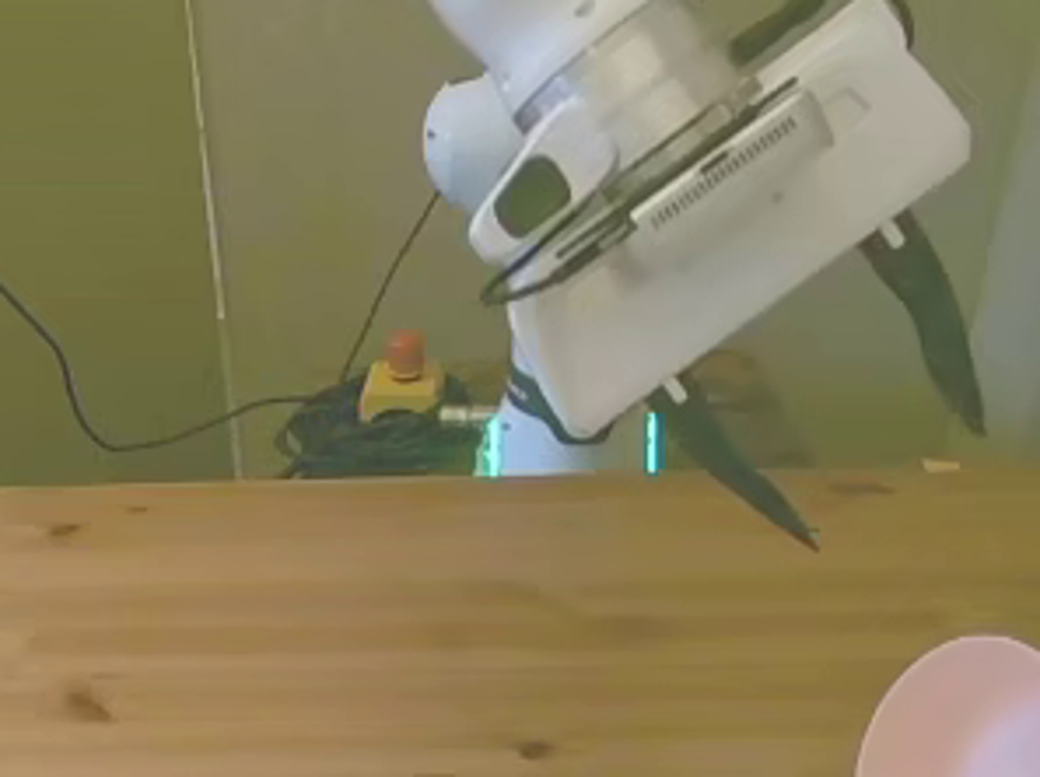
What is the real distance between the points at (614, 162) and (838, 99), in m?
0.097
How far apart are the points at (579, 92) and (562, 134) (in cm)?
1.7
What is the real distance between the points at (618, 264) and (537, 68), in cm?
8.5
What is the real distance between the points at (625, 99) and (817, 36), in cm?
8.6
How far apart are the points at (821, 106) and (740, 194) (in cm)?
4.5
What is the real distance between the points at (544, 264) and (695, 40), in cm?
10.2
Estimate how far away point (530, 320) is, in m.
0.578
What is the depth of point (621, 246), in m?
0.577
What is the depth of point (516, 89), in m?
0.561
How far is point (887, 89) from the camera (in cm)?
55.3
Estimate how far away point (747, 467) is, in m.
0.595
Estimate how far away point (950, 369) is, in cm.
58.0
